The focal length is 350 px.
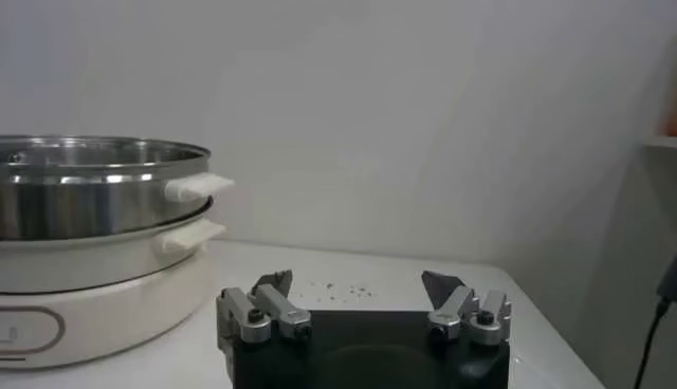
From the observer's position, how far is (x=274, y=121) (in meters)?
0.676

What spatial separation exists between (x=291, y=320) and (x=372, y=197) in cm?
56.3

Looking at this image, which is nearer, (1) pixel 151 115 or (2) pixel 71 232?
(2) pixel 71 232

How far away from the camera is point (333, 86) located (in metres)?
0.652

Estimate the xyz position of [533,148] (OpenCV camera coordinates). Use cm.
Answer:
(36.3, -9.0, 65.4)

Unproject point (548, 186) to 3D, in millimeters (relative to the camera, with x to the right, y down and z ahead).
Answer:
(400, -18, 668)

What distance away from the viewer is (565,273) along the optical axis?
706mm

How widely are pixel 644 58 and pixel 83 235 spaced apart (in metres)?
0.879

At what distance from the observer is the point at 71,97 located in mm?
701

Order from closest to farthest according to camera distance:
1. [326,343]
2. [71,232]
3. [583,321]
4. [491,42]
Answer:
[326,343] → [71,232] → [491,42] → [583,321]

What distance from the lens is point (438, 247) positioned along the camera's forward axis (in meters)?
0.716

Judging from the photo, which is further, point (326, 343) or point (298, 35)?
point (298, 35)

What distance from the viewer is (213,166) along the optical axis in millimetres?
708

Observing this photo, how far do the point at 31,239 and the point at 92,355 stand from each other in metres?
0.148

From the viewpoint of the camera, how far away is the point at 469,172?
26.54 inches

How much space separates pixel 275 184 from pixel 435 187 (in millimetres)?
321

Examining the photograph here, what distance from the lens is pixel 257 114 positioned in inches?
26.64

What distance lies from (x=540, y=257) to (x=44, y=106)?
1064 millimetres

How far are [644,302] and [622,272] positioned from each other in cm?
8.7

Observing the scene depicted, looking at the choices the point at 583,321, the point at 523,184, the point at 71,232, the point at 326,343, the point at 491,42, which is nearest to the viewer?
the point at 326,343

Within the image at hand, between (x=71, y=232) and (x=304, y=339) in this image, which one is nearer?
(x=304, y=339)

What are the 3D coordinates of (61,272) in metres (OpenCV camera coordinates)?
(-0.279, 0.076, 0.341)

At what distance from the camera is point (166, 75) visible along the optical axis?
67.6cm
